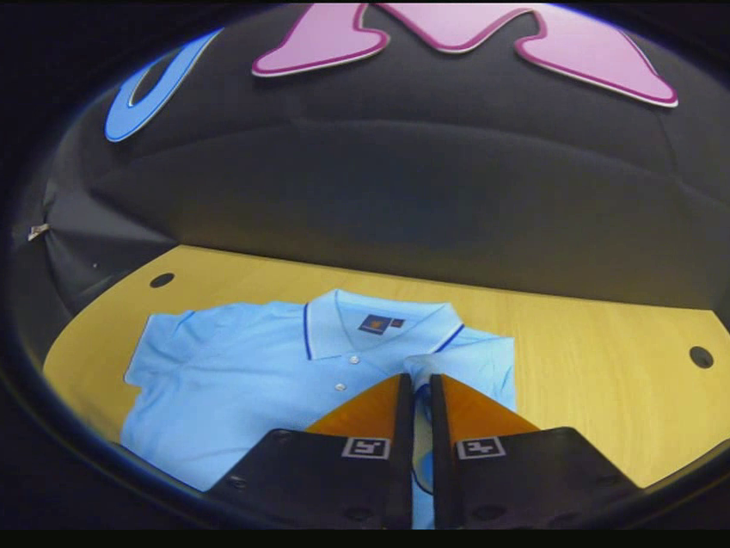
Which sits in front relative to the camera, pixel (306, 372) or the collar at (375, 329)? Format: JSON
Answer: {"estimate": "pixel (306, 372)"}
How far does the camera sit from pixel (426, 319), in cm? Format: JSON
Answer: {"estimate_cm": 29.0}
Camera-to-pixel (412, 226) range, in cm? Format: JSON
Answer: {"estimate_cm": 28.8}
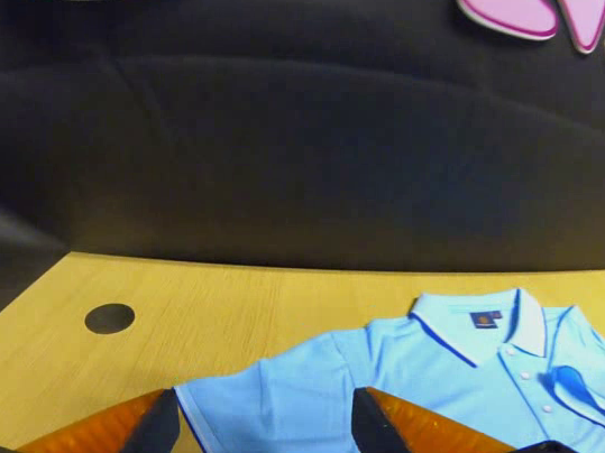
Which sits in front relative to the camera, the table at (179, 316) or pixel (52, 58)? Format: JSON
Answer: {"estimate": "pixel (52, 58)"}
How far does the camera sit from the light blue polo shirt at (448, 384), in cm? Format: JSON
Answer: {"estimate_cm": 26.6}
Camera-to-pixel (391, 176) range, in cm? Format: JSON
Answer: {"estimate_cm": 33.2}
